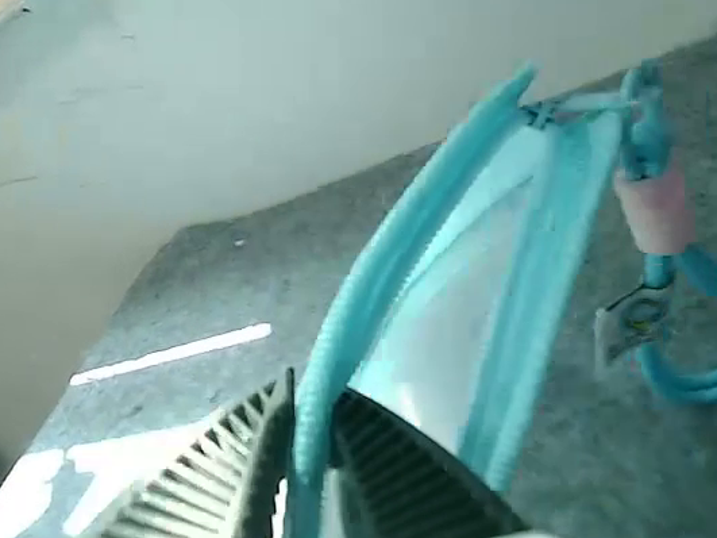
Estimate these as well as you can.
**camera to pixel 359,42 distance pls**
425 mm

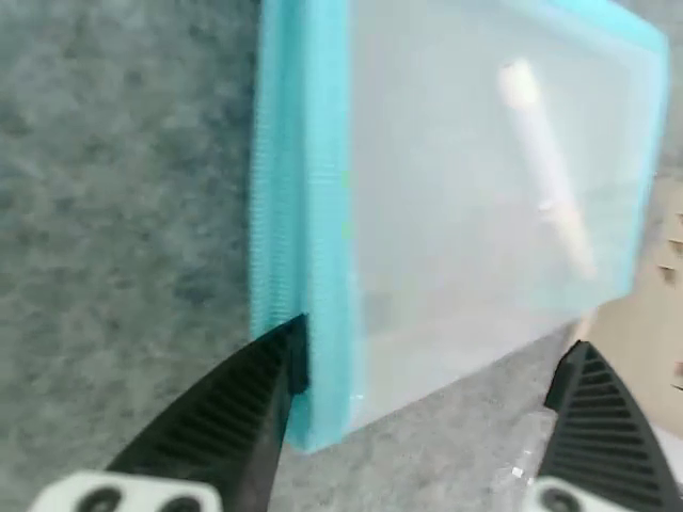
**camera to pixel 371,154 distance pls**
131 mm

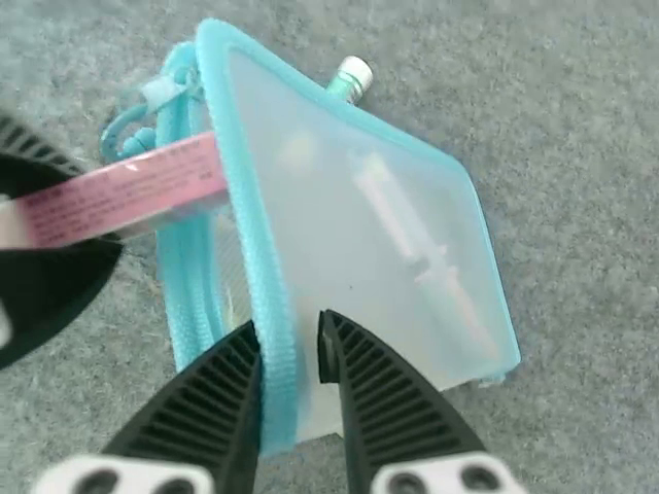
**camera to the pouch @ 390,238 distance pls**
214 mm

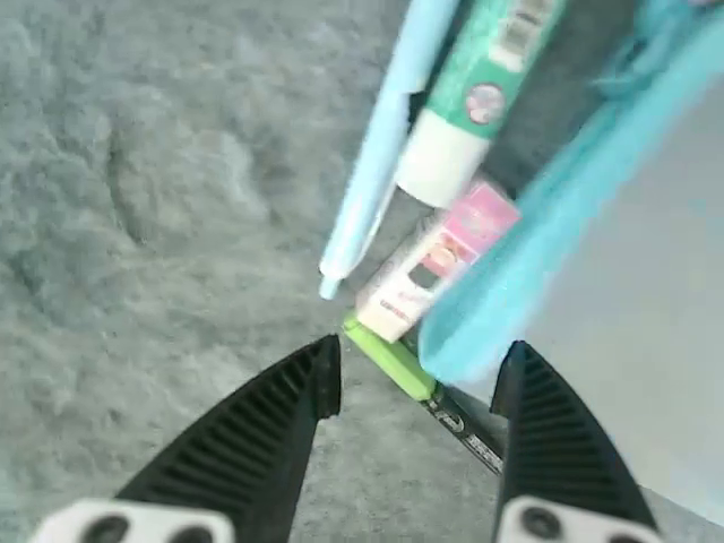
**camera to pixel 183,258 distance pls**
167 mm

